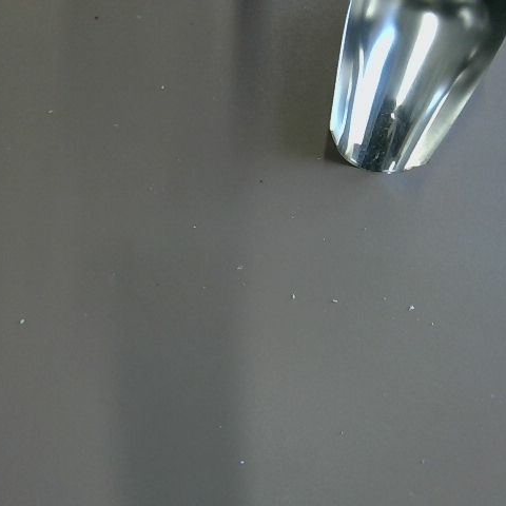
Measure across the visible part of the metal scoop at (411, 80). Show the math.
Actual size ≈ 8.8 cm
Endpoints: (337, 69), (474, 90)
Size in the image = √((474 - 337)² + (90 - 69)²) = 139 px
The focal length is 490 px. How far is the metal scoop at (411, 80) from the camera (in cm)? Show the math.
Distance from the camera = focal length · actual size / size in the image = 490 · 8.8 / 139 = 31.0 cm
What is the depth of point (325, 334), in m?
0.340
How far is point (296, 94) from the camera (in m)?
0.339
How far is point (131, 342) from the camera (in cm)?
35.0
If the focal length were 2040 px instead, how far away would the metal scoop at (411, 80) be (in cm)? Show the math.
Distance from the camera = focal length · actual size / size in the image = 2040 · 8.8 / 139 = 129.2 cm
